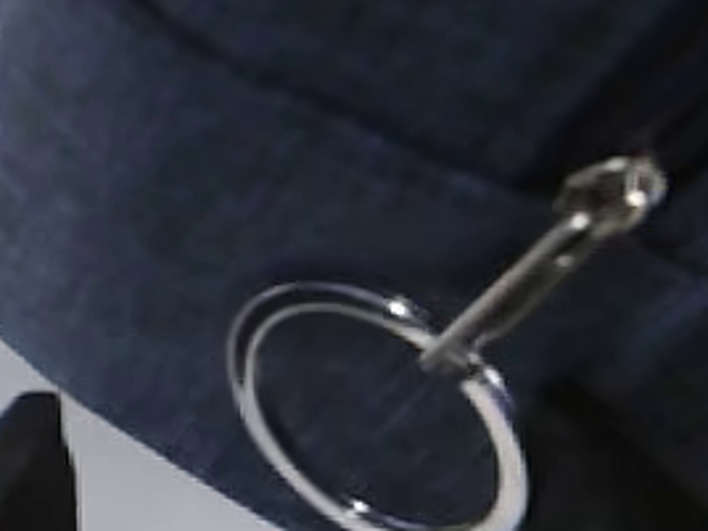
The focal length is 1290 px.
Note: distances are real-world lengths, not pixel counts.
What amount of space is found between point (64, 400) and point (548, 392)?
88 mm

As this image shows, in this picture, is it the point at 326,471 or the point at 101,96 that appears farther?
the point at 326,471

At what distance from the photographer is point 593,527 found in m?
0.10

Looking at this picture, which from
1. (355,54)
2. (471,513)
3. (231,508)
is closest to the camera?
(355,54)

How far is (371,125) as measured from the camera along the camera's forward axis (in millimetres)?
100

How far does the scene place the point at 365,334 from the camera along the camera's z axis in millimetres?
122

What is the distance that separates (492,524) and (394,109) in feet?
0.17

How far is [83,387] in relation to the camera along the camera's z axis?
6.23 inches

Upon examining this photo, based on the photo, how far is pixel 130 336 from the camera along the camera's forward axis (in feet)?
0.47

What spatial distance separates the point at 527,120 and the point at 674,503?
3.0 cm

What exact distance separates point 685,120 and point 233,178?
0.133 ft

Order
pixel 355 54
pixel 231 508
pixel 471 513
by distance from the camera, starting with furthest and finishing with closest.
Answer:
pixel 231 508 → pixel 471 513 → pixel 355 54

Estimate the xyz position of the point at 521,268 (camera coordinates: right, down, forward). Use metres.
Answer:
(0.013, 0.000, 0.104)

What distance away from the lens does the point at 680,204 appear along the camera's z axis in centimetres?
9.5

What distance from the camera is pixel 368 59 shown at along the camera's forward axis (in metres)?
0.10

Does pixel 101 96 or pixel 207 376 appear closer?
pixel 101 96

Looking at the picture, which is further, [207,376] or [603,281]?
[207,376]

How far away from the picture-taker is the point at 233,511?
0.18 metres

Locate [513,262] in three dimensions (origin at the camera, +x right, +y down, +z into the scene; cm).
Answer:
(1.3, 0.0, 10.5)

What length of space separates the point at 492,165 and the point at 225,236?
3.2 centimetres

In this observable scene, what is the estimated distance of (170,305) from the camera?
0.440 ft

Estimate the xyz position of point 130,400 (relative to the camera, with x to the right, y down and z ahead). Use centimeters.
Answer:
(-2.7, 1.6, 15.5)

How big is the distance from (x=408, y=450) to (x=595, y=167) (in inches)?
1.88
